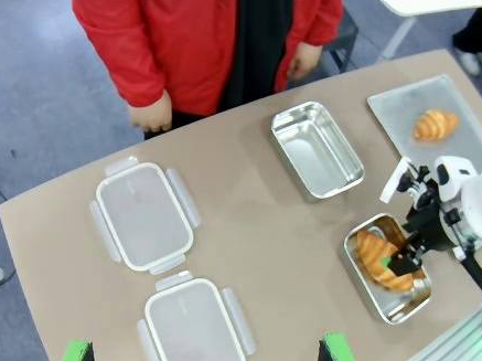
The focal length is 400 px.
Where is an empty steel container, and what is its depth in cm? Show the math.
Position in the image: (319, 148)
Edges: (290, 108), (342, 192)
Size in the image = √((342 - 290)² + (192 - 108)²) = 99 px
Actual size ≈ 19.1 cm
Depth = focal length · actual size / size in the image = 400 · 19.1 / 99 = 77.2 cm
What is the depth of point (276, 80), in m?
0.861
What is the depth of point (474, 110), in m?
0.855
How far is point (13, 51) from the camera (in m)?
1.807
